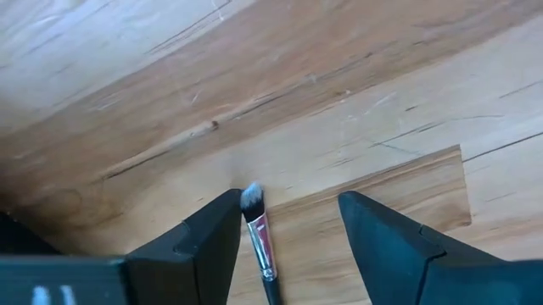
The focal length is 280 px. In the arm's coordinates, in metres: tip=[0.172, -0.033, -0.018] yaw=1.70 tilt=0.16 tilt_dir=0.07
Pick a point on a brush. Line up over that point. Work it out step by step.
Brush: at (251, 203)
Where the gripper would land: (299, 203)
Offset right in the image ≈ -0.019 m
Offset up in the image ≈ 0.003 m
Image right, in the arm's axes = (cos(yaw), sin(yaw)) = (cos(1.70), sin(1.70)) = (-0.129, 0.992)
Image up, in the arm's axes = (-sin(yaw), cos(yaw)) = (-0.992, -0.129)
Move = offset right * image right + offset up * image up = -0.019 * (-0.129, 0.992) + 0.003 * (-0.992, -0.129) = (-0.001, -0.019) m
Target = tip + move = (0.172, -0.033) + (-0.001, -0.019) = (0.171, -0.052) m
Distance to move = sqrt((-0.001)^2 + (-0.019)^2) = 0.019 m
Lined up already (within 0.02 m)? 0.019 < 0.02, so yes
